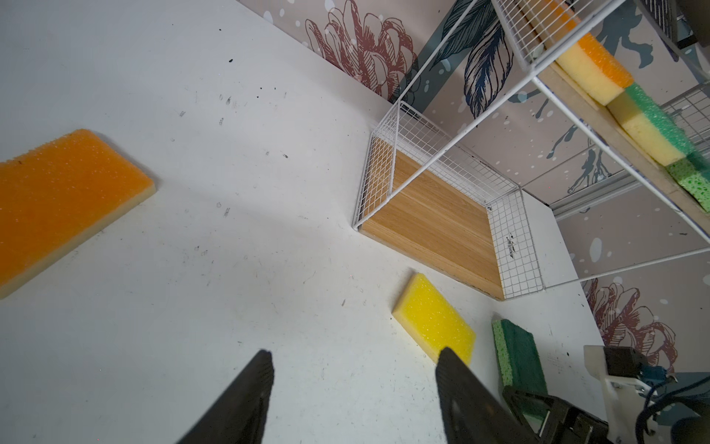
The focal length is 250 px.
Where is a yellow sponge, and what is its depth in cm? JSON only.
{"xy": [427, 316], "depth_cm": 31.7}
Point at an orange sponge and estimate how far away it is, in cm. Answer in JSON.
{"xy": [70, 185], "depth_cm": 19.4}
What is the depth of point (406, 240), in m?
0.36
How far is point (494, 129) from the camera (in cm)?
62.5
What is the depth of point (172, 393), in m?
0.19
